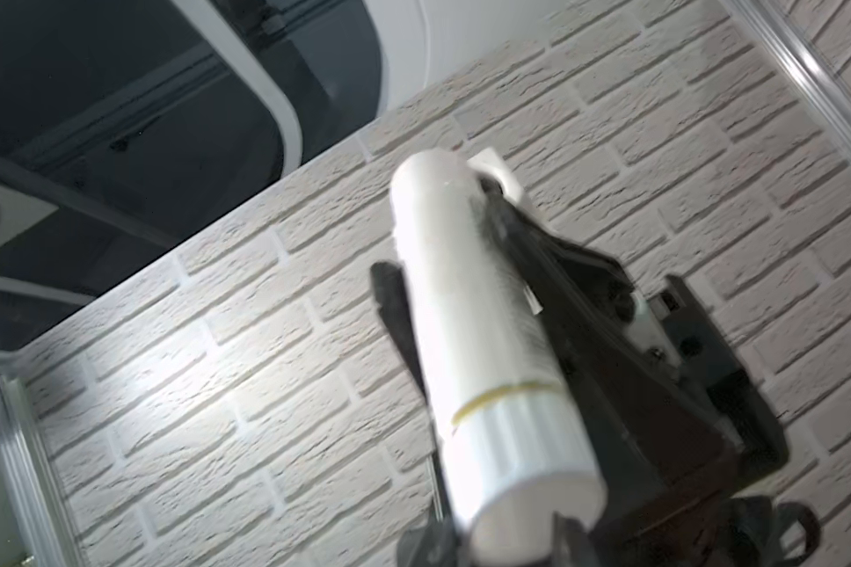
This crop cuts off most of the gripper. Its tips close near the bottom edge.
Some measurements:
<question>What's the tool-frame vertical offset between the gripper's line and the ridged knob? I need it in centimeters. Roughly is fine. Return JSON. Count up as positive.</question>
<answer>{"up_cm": 2}</answer>
